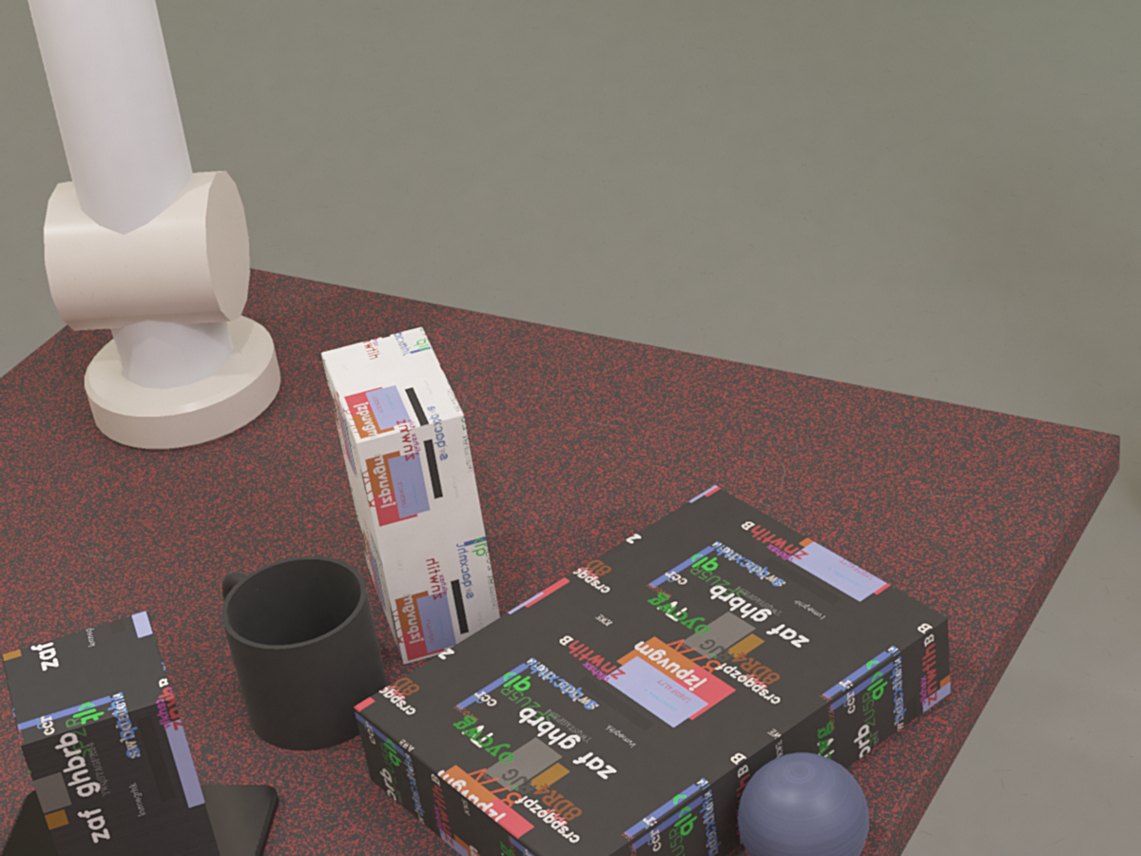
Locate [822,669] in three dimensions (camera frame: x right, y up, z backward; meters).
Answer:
(0.136, -0.130, -1.198)

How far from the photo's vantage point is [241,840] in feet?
3.979

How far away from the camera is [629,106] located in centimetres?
352.5

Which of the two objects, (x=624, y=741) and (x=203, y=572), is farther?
(x=203, y=572)

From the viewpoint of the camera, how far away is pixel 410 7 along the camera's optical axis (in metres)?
3.954

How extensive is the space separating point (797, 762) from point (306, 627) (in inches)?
13.51

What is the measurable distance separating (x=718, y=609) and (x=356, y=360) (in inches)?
10.21

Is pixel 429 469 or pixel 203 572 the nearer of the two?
pixel 429 469

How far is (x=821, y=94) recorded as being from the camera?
3.477 metres

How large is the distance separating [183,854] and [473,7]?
3017 millimetres

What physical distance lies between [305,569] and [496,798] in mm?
225

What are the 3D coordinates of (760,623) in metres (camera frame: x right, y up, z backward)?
(0.105, -0.108, -1.236)

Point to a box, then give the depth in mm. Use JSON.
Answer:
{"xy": [654, 691], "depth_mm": 1200}

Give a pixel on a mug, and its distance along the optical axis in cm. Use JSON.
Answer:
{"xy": [310, 673], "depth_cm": 124.7}

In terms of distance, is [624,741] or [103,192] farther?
[103,192]

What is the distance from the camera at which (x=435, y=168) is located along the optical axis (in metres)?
3.428

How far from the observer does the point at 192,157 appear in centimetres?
356.4

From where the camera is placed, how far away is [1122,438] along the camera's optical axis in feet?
8.661

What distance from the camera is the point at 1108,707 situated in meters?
2.266
